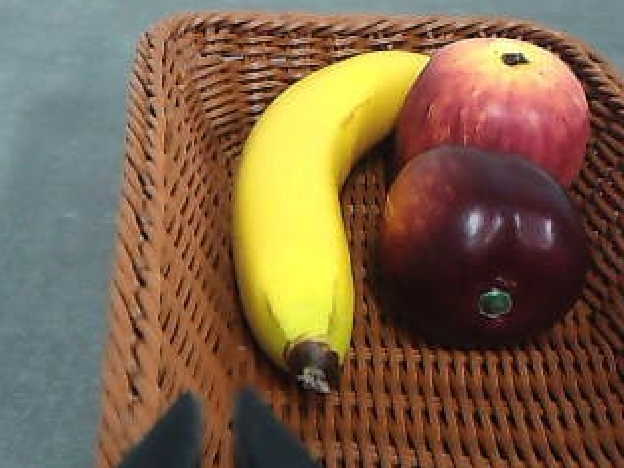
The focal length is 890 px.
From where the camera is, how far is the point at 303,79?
0.363 metres

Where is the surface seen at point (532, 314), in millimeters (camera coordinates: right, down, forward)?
(67, 25, 286)

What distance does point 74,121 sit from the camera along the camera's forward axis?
421 millimetres

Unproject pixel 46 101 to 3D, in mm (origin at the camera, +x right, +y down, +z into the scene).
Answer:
(-132, -66, 433)

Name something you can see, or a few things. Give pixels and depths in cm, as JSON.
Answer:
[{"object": "wicker basket", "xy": [162, 320], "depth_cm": 23.5}, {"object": "dark plum", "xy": [484, 245], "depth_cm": 27.4}, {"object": "red apple", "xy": [496, 101], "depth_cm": 31.8}, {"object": "banana", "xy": [295, 222], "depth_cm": 28.4}]

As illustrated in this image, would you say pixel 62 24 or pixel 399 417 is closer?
pixel 399 417

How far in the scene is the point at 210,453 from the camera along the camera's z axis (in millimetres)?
237

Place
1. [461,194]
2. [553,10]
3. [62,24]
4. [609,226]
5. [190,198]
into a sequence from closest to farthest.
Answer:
1. [461,194]
2. [190,198]
3. [609,226]
4. [62,24]
5. [553,10]

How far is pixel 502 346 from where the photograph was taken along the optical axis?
0.976 feet

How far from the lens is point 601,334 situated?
0.317 m

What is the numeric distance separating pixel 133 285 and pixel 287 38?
18.9 cm

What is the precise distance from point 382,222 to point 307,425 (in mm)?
73

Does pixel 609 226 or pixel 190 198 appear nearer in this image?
pixel 190 198

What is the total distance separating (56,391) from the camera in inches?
10.88

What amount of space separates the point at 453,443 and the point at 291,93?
0.150 metres

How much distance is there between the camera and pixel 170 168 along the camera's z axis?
0.958 ft

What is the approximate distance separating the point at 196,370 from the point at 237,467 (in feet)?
0.459

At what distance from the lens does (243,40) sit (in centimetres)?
38.6
